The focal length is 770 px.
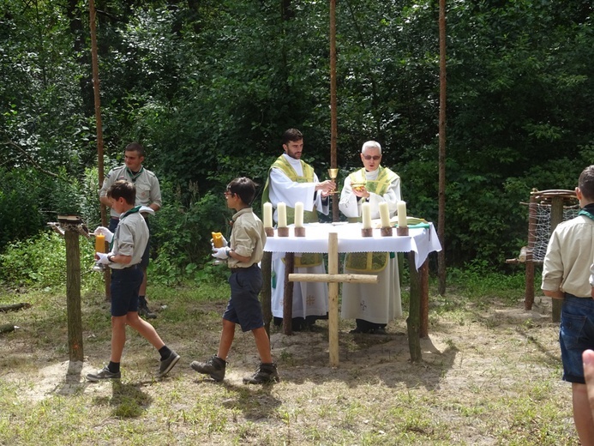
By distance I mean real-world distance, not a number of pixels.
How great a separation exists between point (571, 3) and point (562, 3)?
137 millimetres

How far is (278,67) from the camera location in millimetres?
12625

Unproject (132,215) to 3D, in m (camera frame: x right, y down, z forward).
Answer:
(-1.28, -0.06, 5.96)

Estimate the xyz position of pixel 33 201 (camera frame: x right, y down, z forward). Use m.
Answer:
(-4.18, -0.33, 12.23)

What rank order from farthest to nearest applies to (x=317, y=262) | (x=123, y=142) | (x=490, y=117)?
(x=123, y=142)
(x=490, y=117)
(x=317, y=262)

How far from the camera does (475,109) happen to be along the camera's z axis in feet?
40.2

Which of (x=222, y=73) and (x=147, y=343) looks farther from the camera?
(x=222, y=73)

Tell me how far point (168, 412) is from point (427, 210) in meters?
6.95

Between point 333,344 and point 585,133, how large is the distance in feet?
25.1

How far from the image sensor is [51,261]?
10.8 m

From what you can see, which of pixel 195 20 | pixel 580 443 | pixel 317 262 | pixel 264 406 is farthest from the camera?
pixel 195 20

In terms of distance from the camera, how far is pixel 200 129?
521 inches

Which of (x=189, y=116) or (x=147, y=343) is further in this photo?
(x=189, y=116)

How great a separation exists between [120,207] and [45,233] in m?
6.30

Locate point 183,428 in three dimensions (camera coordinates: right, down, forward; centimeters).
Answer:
(-75, 135, 505)

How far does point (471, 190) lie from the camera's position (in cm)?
1158

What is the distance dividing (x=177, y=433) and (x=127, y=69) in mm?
12632

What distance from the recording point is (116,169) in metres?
8.48

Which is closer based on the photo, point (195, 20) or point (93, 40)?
point (93, 40)

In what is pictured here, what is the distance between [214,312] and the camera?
29.3 ft

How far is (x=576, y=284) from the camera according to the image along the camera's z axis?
164 inches

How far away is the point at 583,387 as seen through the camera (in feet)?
13.6

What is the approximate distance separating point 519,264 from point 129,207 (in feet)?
22.4
